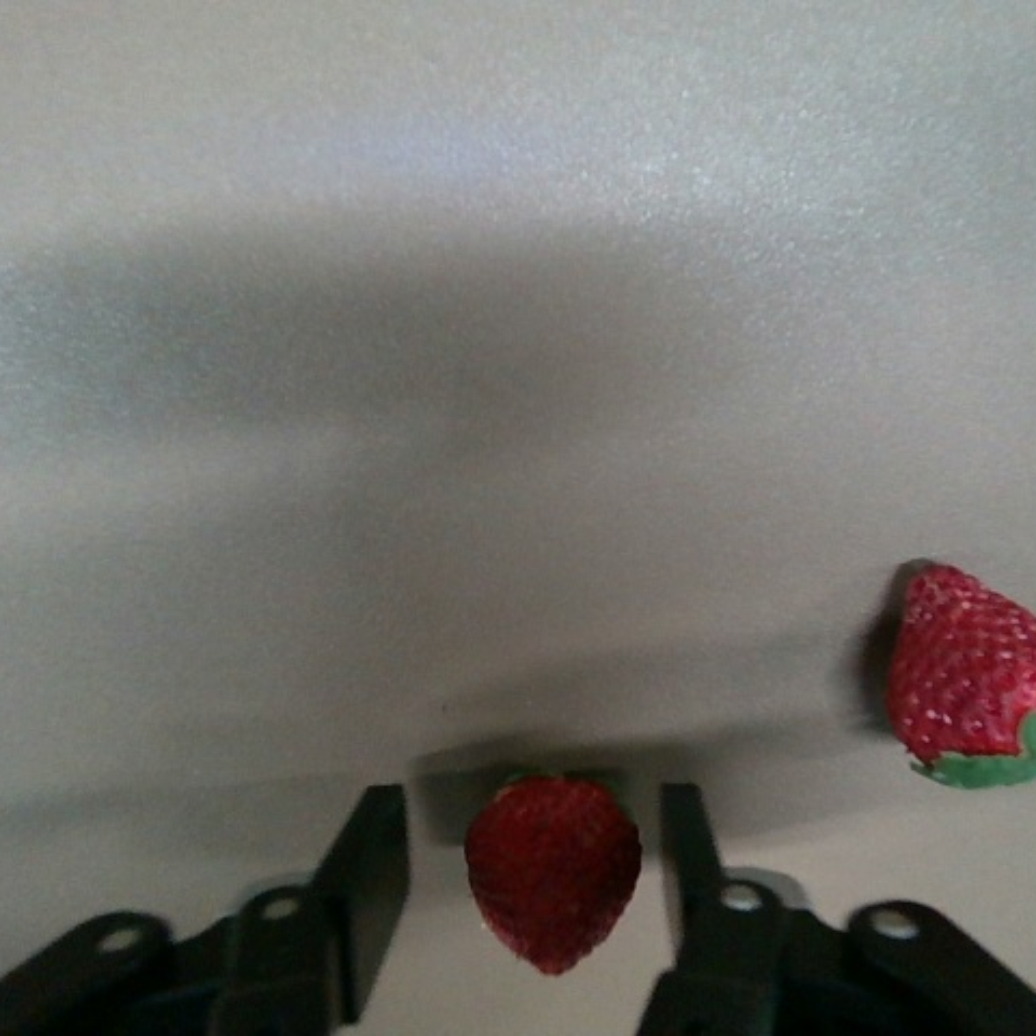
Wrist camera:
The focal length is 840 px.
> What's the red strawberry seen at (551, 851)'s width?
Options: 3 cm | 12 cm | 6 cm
3 cm
